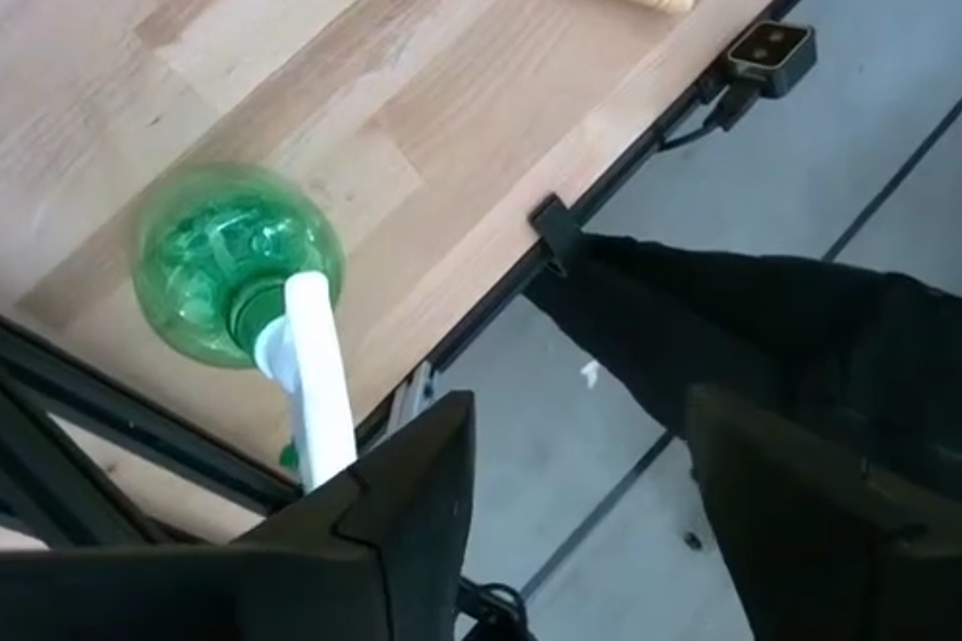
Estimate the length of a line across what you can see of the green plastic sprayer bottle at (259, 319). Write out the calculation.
Physical span ≈ 7.2 cm
Endpoints: (213, 364), (339, 244)
Apparent span = √((339 - 213)² + (364 - 244)²) = 174 px
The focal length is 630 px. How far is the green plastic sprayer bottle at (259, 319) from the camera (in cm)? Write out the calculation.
Depth = focal length · physical span / apparent span = 630 · 7.2 / 174 = 26.1 cm
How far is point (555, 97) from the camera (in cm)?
37.9
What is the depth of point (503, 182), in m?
0.380
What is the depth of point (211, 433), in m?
0.334
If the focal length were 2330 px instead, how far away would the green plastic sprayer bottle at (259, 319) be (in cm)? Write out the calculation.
Depth = focal length · physical span / apparent span = 2330 · 7.2 / 174 = 96.4 cm
